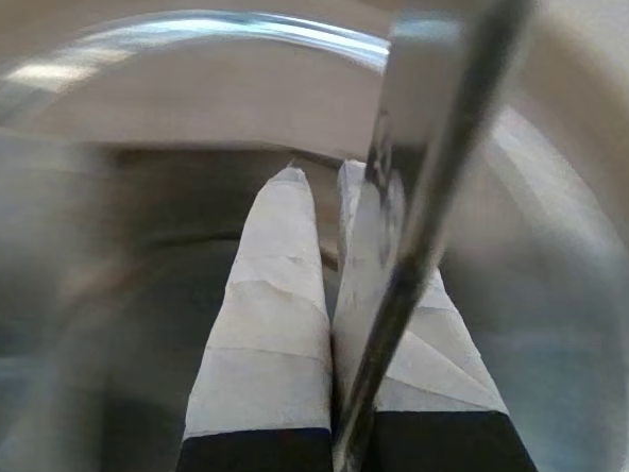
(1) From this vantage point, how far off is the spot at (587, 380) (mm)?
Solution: approx. 223 mm
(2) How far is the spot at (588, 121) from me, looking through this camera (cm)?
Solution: approx. 24.0 cm
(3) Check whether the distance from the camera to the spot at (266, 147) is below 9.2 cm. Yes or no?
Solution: no
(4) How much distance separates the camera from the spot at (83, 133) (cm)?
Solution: approx. 22.6 cm
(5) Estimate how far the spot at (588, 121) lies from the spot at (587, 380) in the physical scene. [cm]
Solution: approx. 8.6 cm
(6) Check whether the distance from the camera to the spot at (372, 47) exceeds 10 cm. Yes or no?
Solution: yes
